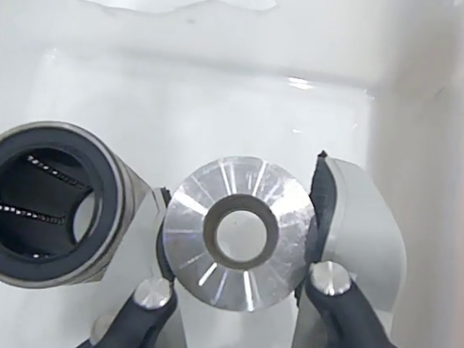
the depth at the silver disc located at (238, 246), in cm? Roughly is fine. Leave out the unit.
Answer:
11
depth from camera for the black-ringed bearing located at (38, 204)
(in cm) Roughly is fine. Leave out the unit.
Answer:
15
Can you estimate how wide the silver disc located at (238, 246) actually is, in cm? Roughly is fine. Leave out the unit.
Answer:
4
